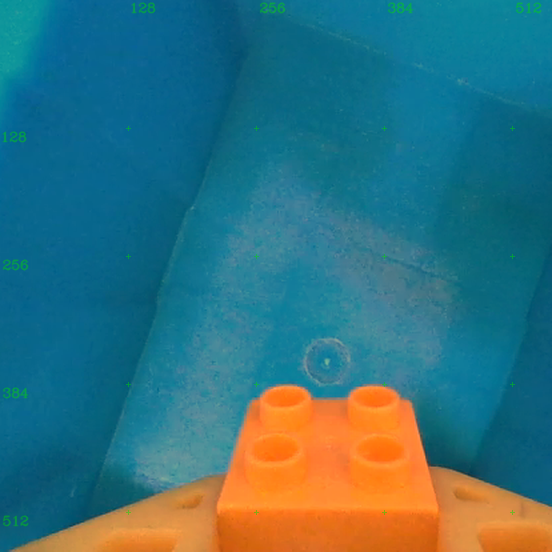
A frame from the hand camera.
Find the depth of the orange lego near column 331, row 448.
0.08m
